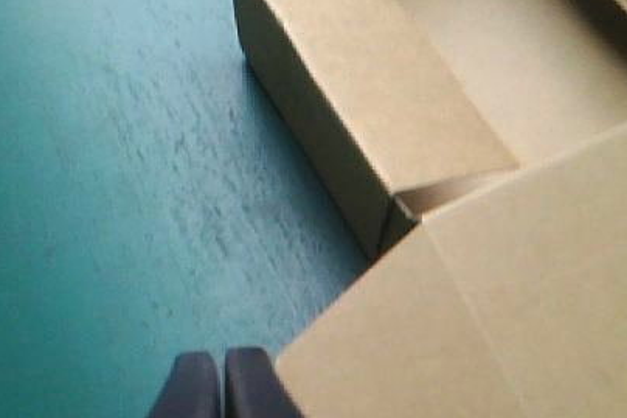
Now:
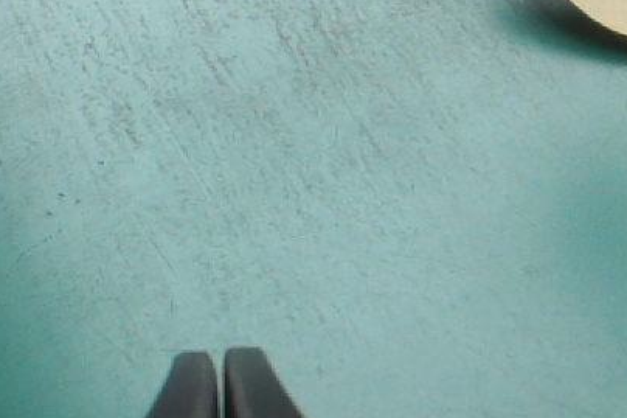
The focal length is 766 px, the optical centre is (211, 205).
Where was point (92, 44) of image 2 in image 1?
[182, 141]
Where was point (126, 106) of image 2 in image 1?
[215, 210]
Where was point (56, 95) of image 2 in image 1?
[149, 197]
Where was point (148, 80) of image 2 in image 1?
[236, 182]
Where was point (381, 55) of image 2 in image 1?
hidden
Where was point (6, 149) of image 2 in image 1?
[105, 255]
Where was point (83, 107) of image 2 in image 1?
[174, 211]
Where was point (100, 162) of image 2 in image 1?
[191, 271]
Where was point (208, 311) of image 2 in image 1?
out of view
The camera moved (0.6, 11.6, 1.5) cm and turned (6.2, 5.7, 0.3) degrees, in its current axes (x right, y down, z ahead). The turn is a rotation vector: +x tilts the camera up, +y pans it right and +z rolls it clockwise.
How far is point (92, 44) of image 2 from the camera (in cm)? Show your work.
Match in image 1: (182, 141)
Lens distortion: small
Without the rotation = (182, 141) rotated by (-6.2, -5.7, -0.3) degrees = (105, 224)
Parallax in y = 224 - 44 = 180 px
Pixels from centre = 224 - 205 = 19 px
Depth = (focal length * move down - pixels from centre * move ahead) / parallax = (766 * 11.6 - 19 * 1.5) / 180 = (8885.6 - 28.5) / 180 = 8857.1 / 180 = 49.2 cm
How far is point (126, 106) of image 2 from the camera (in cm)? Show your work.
Match in image 1: (215, 210)
Lens distortion: small
Without the rotation = (215, 210) rotated by (-6.2, -5.7, -0.3) degrees = (139, 294)
Parallax in y = 294 - 106 = 188 px
Pixels from centre = 294 - 205 = 89 px
Depth = (focal length * move down - pixels from centre * move ahead) / parallax = (766 * 11.6 - 89 * 1.5) / 188 = (8885.6 - 133.5) / 188 = 8752.1 / 188 = 46.6 cm
